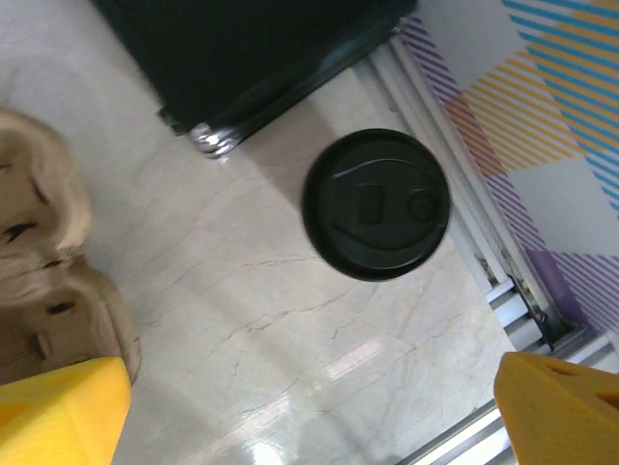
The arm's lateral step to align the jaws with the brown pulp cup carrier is 7.2 inches left.
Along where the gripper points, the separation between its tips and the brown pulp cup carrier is 6.2 inches.
